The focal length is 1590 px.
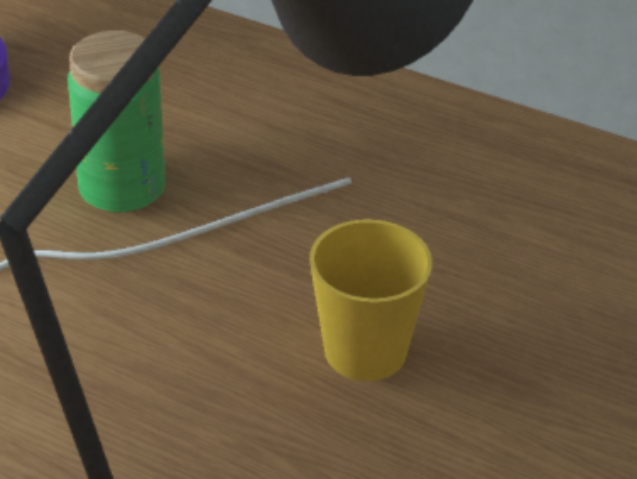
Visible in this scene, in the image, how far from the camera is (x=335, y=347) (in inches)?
40.93

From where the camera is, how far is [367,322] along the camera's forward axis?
1.00 metres

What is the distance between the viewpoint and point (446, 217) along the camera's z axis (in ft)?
3.87

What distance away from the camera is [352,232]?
1.05m

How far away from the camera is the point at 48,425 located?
1.02m

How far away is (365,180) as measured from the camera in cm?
120.8

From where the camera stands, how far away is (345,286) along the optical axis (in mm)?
1069
